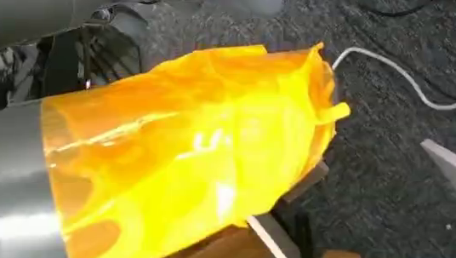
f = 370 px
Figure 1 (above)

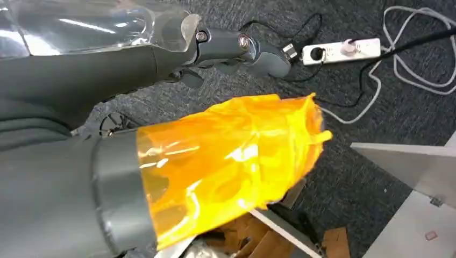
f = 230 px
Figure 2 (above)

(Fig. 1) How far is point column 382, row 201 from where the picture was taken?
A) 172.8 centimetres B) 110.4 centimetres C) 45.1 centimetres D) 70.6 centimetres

D) 70.6 centimetres

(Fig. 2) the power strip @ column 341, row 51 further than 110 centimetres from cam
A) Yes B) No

B) No

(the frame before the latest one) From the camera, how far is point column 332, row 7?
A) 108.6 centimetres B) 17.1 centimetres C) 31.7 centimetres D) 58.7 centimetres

D) 58.7 centimetres

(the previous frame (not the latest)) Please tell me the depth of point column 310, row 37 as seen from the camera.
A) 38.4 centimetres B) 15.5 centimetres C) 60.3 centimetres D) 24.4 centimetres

C) 60.3 centimetres

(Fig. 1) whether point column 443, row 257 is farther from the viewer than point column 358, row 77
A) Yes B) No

A) Yes

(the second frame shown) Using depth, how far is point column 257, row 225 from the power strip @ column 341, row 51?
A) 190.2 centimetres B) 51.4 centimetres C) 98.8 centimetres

B) 51.4 centimetres

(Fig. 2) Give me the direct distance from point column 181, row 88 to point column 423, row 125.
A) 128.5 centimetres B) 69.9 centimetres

B) 69.9 centimetres

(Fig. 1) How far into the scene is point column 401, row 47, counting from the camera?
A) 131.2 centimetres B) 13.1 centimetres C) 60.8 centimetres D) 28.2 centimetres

C) 60.8 centimetres

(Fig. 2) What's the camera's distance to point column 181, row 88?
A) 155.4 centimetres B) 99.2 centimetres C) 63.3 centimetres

C) 63.3 centimetres

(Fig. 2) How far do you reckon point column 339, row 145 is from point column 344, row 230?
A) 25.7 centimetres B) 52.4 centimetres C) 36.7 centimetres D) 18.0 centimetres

A) 25.7 centimetres

